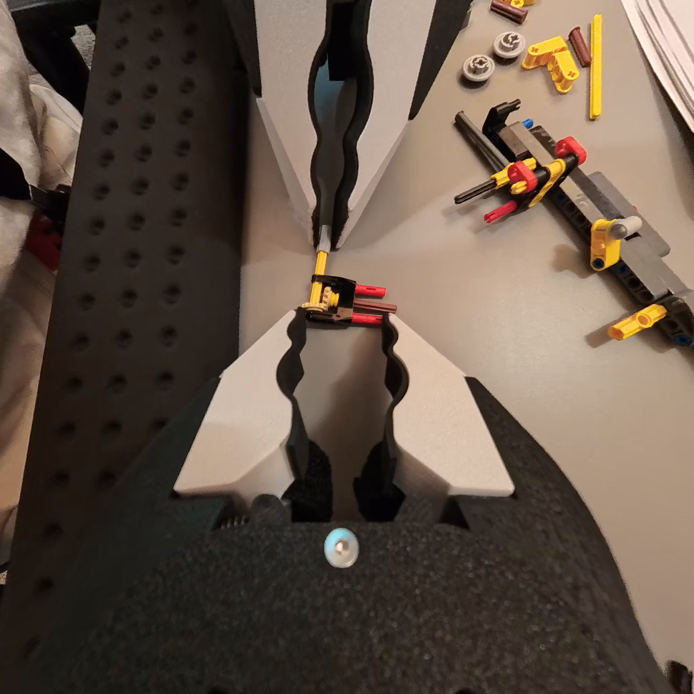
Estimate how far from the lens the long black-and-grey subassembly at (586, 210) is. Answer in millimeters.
147 mm

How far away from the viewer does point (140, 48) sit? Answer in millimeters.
179 mm

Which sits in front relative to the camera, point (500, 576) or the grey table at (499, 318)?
point (500, 576)

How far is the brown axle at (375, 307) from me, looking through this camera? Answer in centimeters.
15 cm

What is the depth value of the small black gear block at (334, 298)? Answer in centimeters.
15 cm

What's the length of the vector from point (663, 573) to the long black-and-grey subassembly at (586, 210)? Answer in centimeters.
17 cm

